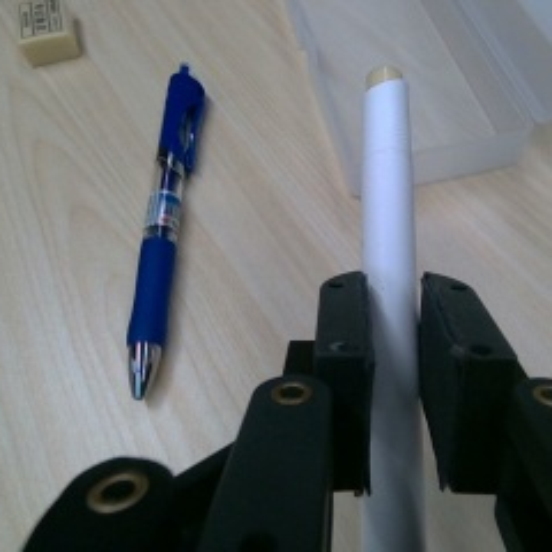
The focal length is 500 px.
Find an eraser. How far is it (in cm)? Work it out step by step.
Location: (49, 40)
Opposite edges: (19, 36), (71, 26)
Size in pixels = sqrt((71 - 19)**2 + (36 - 26)**2) = 53 px
True size ~ 2.3 cm
Distance from the camera = focal length * true size / size in pixels = 500 * 2.3 / 53 = 21.7 cm
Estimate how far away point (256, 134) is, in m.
0.210
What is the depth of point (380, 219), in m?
0.093
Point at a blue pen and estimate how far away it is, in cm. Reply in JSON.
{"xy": [185, 90], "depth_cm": 20.9}
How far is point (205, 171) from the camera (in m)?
0.200
